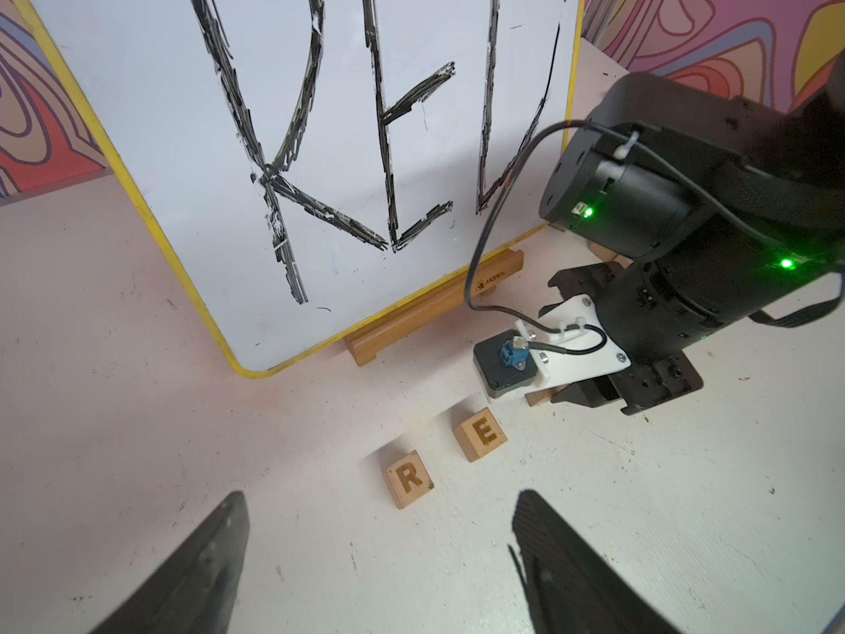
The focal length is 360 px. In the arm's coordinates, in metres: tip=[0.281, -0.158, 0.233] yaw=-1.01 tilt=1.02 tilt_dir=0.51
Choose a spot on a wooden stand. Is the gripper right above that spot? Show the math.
Wooden stand: pixel (444, 298)
Going straight down, the gripper lands at: (361, 534)
Gap right in the picture ~ 0.074 m
Gap up in the picture ~ 0.182 m
Picture right, in the arm's axes = (cos(yaw), sin(yaw)) = (cos(-1.01), sin(-1.01)) = (0.532, -0.847)
Picture up, in the arm's axes = (-sin(yaw), cos(yaw)) = (0.847, 0.532)
Move = gap right * picture right + gap up * picture up = 0.074 * (0.532, -0.847) + 0.182 * (0.847, 0.532) = (0.194, 0.034) m
Target = tip + move = (0.281, -0.158) + (0.194, 0.034) = (0.475, -0.124) m
Length of the move = sqrt(0.194**2 + 0.034**2) = 0.197 m
Lined up (within 0.02 m)? 0.197 >= 0.02, so no
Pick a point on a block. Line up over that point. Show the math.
Block: pixel (480, 434)
Going straight down, the gripper lands at: (361, 534)
Gap right in the picture ~ 0.102 m
Gap up in the picture ~ 0.070 m
Picture right, in the arm's axes = (cos(yaw), sin(yaw)) = (cos(-1.01), sin(-1.01)) = (0.532, -0.847)
Picture up, in the arm's axes = (-sin(yaw), cos(yaw)) = (0.847, 0.532)
Move = gap right * picture right + gap up * picture up = 0.102 * (0.532, -0.847) + 0.070 * (0.847, 0.532) = (0.114, -0.049) m
Target = tip + move = (0.281, -0.158) + (0.114, -0.049) = (0.395, -0.207) m
Length of the move = sqrt(0.114**2 + (-0.049)**2) = 0.124 m
Lined up before moving (within 0.02 m)? 0.124 >= 0.02, so no
